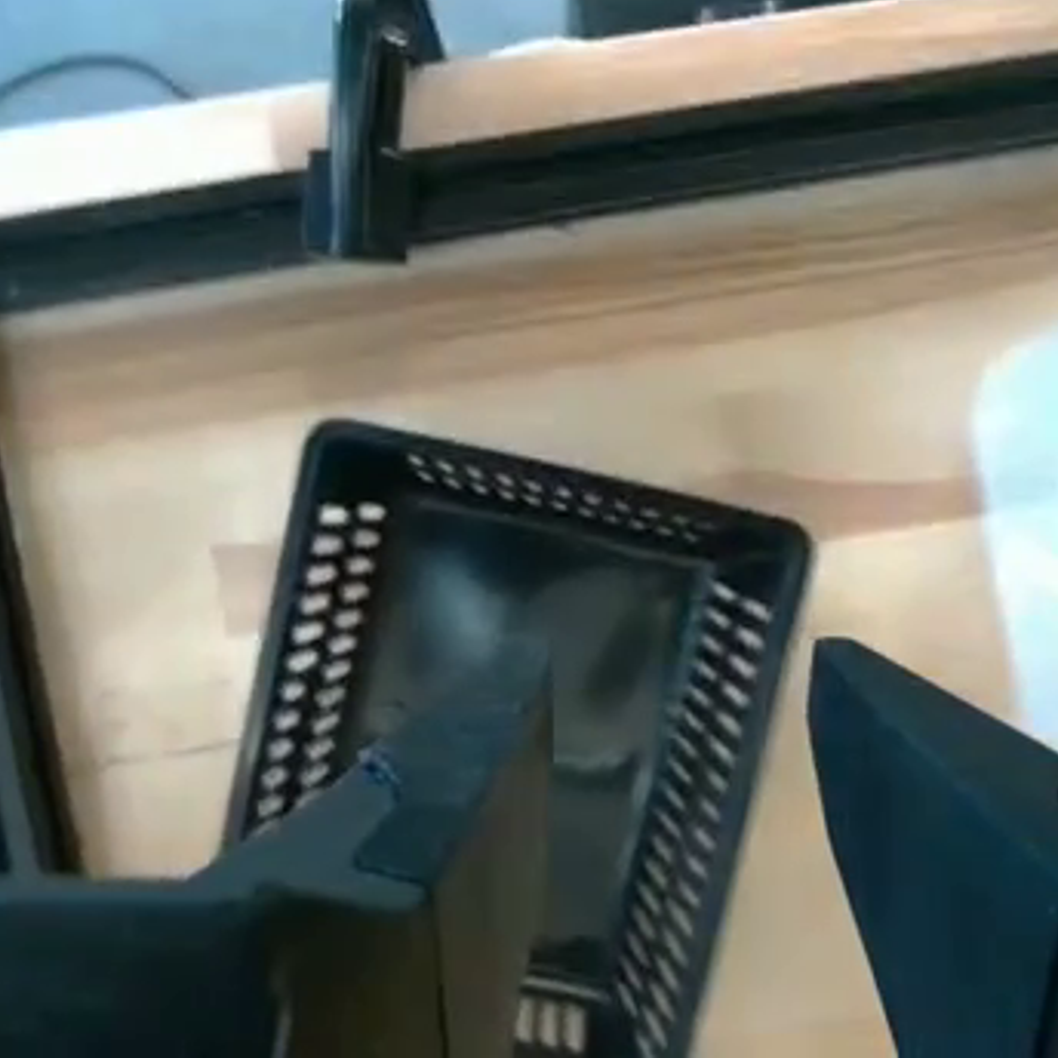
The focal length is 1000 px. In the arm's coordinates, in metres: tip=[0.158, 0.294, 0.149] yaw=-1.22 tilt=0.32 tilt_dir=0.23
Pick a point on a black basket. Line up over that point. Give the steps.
Black basket: pixel (462, 548)
Going straight down, the gripper lands at: (626, 568)
Error right in the picture: about -0.045 m
Error up in the picture: about 0.006 m
Picture right, in the arm's axes = (cos(yaw), sin(yaw)) = (cos(-1.22), sin(-1.22)) = (0.344, -0.939)
Picture up, in the arm's axes = (-sin(yaw), cos(yaw)) = (0.939, 0.344)
Move = error right * picture right + error up * picture up = -0.045 * (0.344, -0.939) + 0.006 * (0.939, 0.344) = (-0.010, 0.044) m
Goal = tip + move = (0.158, 0.294) + (-0.010, 0.044) = (0.148, 0.338) m
Length of the move = sqrt((-0.010)^2 + 0.044^2) = 0.045 m
Lined up before moving (within 0.02 m)? 0.045 >= 0.02, so no
